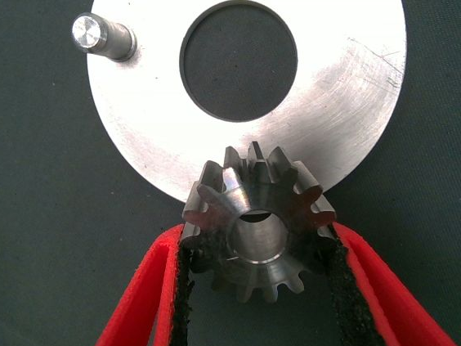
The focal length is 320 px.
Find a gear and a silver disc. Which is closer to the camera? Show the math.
Gear: pixel (255, 210), depth ≈ 8.2 cm
Silver disc: pixel (344, 18), depth ≈ 12.6 cm
Compare the depths: 8.2 < 12.6
Answer: gear
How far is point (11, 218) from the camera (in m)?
0.170
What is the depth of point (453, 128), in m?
0.136
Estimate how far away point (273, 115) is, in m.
0.138
